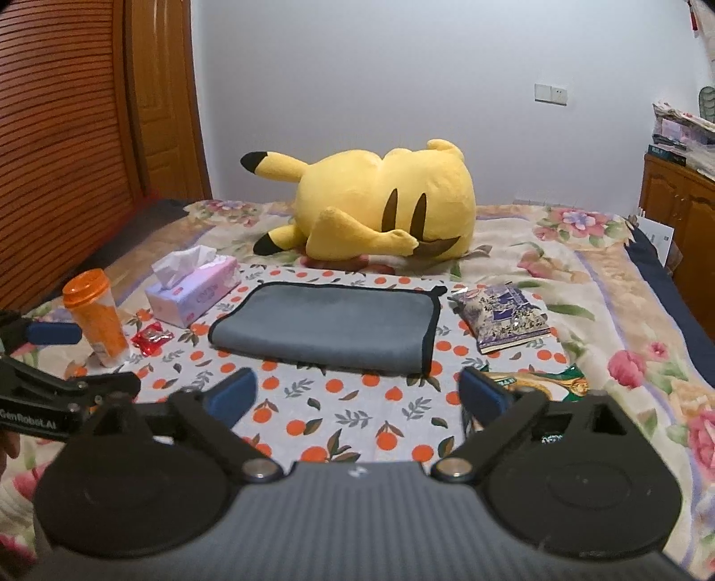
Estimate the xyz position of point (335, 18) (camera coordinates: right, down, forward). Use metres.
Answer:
(-0.113, -1.395, 1.251)

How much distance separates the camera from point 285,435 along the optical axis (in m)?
0.309

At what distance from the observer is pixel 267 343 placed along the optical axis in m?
0.410

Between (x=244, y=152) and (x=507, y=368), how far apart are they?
6.191 ft

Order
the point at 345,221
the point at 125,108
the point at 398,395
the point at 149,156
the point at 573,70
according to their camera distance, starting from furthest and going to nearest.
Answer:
the point at 149,156 > the point at 573,70 > the point at 125,108 > the point at 345,221 > the point at 398,395

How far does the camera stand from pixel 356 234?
1.920 feet

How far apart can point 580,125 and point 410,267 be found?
4.540ft

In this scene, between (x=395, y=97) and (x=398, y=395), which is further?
(x=395, y=97)

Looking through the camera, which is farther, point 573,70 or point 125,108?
point 573,70

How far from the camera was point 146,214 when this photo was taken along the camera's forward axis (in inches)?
33.44

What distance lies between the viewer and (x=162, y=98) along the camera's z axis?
1.358m

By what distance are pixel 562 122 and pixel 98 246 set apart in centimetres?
194.7

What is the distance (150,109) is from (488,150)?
5.814ft

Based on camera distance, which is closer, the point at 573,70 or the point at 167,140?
the point at 573,70

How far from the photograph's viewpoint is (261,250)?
2.472ft

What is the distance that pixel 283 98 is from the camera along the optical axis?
1551mm

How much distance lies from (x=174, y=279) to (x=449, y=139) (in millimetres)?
1445

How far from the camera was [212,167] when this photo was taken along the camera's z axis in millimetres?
1871

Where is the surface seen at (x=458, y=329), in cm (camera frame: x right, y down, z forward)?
(14.0, 5.1, 44.8)

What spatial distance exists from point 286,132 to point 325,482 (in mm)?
1884

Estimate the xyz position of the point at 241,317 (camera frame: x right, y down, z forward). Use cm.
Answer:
(-17.2, 3.6, 47.1)

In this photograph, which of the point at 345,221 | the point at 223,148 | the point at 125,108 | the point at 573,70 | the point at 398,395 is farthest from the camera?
the point at 223,148

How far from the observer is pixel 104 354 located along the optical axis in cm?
37.7
